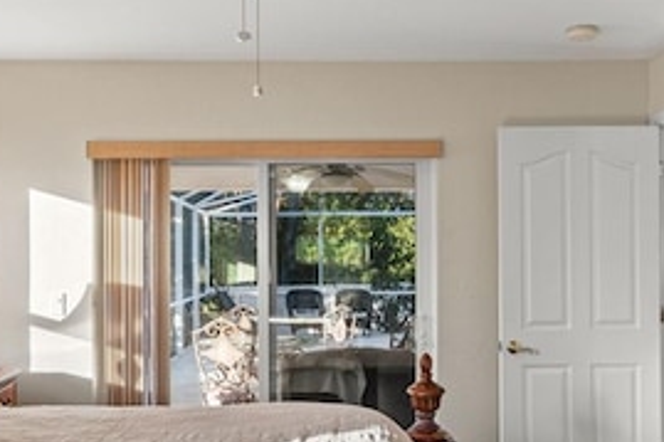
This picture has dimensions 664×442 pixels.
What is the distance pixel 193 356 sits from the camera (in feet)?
13.7

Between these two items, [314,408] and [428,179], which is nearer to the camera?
[314,408]

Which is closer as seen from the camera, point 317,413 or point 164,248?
point 317,413

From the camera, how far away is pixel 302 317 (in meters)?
4.15

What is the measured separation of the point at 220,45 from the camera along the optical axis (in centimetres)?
377

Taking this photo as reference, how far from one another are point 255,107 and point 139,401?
1654mm

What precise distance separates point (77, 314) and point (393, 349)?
5.53ft

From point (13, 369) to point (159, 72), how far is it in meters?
1.69

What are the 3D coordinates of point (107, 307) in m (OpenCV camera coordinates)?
(-1.18, 0.46, 3.96)

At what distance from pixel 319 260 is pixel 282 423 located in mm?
2056

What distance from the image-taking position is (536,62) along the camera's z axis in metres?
4.15

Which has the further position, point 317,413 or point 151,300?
point 151,300

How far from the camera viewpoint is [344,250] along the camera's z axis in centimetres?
417

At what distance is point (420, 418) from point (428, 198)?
1934 millimetres

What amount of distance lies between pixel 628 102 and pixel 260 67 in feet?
6.44

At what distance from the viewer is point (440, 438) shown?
2.29 metres

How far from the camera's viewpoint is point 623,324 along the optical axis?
3.93 m

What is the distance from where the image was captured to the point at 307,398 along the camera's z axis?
4096 mm

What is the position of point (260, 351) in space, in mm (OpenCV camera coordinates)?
(-390, 716, 4098)

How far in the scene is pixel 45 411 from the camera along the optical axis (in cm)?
243

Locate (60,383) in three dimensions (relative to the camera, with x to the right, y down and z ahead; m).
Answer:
(-1.41, 0.85, 3.89)
